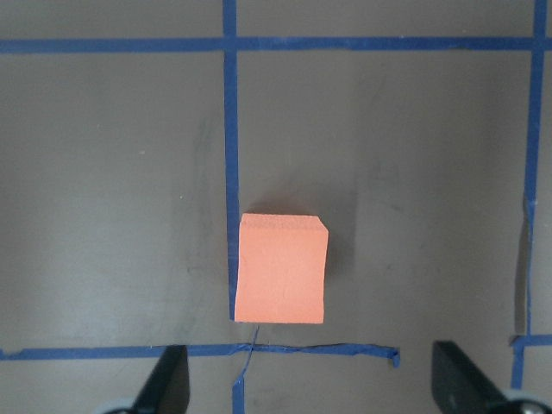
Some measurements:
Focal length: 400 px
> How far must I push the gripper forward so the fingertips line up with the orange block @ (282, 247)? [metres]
Roughly 0.100 meters.
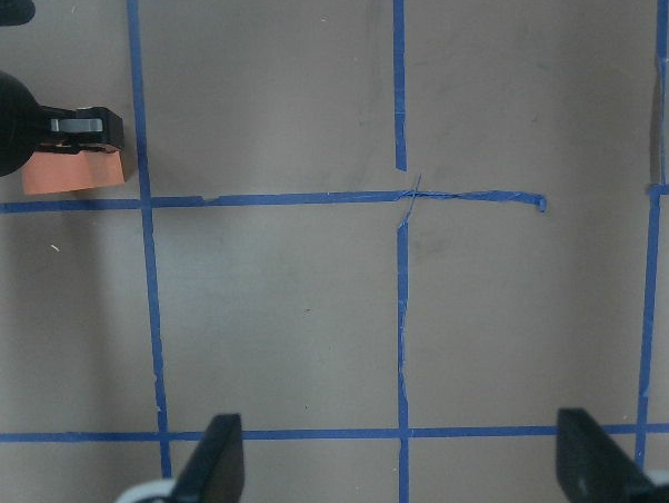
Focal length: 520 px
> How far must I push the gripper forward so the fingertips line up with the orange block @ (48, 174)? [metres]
Roughly 0.286 meters.
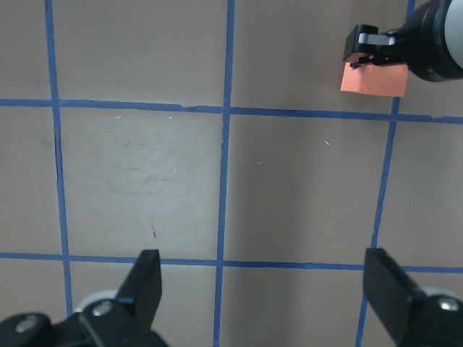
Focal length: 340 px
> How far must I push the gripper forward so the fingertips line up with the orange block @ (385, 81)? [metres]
Roughly 0.285 meters.
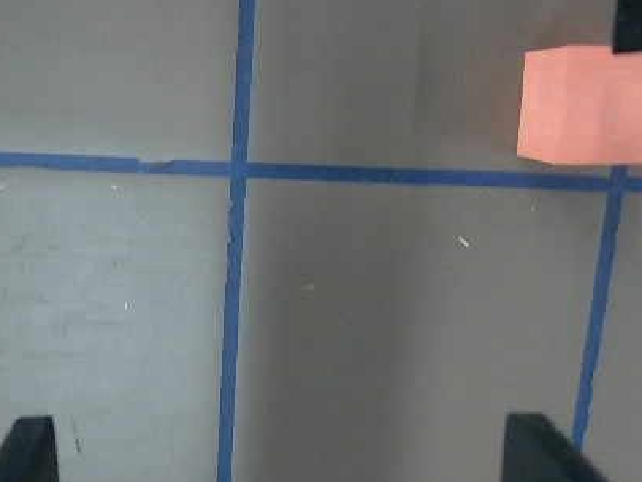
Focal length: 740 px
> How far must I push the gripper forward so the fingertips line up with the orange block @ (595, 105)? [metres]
Roughly 0.271 meters.
